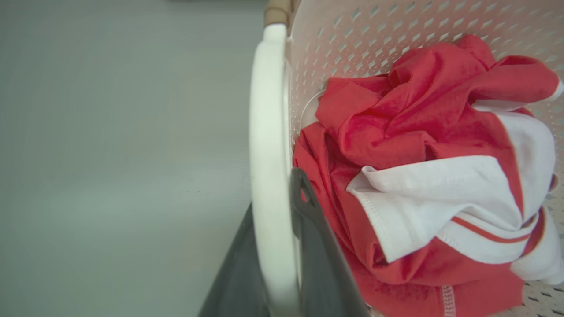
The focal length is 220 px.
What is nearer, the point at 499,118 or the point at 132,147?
the point at 499,118

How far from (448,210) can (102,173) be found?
1.507 ft

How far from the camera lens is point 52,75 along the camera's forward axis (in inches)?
14.13

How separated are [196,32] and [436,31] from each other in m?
0.40

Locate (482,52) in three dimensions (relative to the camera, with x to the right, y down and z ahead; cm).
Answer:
(15.6, -9.0, 16.1)

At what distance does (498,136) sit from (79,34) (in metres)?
0.61

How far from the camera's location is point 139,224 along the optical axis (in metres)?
0.34

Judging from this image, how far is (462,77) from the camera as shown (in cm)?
15.4

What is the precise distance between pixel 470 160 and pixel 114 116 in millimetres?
480

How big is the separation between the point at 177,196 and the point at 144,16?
34.5cm

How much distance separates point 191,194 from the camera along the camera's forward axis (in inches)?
13.98

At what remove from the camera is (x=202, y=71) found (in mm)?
394

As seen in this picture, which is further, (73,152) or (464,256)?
(73,152)

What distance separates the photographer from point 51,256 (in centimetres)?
32.2

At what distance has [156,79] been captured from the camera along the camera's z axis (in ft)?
1.25

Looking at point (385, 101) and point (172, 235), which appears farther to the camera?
point (172, 235)

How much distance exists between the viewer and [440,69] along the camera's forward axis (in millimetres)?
155

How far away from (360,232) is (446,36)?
16.8cm

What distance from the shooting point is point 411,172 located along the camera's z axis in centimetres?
13.6

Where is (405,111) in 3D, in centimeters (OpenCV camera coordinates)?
(9.0, -4.1, 15.7)

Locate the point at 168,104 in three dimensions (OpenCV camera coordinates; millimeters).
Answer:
(-204, -112, 377)
